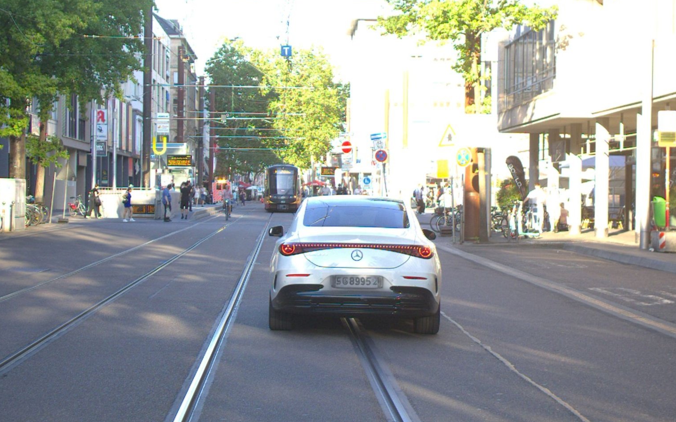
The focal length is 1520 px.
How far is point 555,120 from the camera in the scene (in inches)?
2043

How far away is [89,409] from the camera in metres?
10.4

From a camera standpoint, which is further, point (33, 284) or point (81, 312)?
point (33, 284)

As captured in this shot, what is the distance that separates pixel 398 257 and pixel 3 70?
30.8m

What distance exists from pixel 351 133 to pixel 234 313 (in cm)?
5247

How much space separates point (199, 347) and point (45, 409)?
4291 millimetres

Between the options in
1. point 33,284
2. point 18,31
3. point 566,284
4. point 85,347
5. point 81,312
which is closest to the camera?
point 85,347

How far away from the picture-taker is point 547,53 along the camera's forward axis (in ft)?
180

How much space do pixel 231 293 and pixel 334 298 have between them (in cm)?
719

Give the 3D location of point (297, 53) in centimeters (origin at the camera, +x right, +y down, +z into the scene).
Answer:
(-122, -472, 4579)

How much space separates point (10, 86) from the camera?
4598 cm

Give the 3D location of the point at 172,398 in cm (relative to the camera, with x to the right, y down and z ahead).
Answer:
(-120, 136, 1109)

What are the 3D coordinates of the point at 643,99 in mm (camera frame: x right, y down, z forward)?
(8498, -3083, 42489)

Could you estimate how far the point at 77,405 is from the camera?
10.6m

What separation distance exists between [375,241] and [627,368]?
2.83 meters

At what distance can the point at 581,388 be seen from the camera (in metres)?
12.3

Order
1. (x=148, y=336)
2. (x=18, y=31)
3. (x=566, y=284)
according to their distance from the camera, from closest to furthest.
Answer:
(x=148, y=336) → (x=566, y=284) → (x=18, y=31)

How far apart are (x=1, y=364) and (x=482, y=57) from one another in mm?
33877

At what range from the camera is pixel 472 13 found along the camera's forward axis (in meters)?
43.3

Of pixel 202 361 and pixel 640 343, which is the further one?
pixel 640 343

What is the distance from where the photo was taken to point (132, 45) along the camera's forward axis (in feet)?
179

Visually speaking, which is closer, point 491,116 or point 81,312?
point 81,312

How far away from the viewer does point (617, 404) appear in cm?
1143
